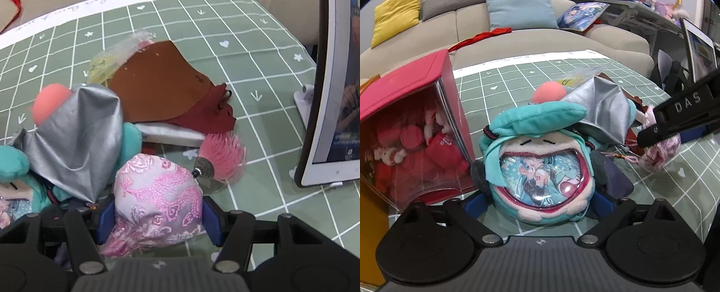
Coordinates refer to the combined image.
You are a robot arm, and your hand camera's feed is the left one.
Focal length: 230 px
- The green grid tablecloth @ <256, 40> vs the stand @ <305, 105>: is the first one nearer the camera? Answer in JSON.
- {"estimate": false}
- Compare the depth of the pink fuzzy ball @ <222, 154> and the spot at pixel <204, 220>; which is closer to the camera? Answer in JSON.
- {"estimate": "spot at pixel <204, 220>"}
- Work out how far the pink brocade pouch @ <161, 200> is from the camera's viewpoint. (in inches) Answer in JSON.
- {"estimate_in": 4.8}
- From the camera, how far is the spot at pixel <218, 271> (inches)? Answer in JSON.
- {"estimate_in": 2.4}
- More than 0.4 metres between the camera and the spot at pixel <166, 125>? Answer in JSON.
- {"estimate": false}
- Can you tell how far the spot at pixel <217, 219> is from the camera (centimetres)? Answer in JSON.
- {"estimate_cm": 10.8}
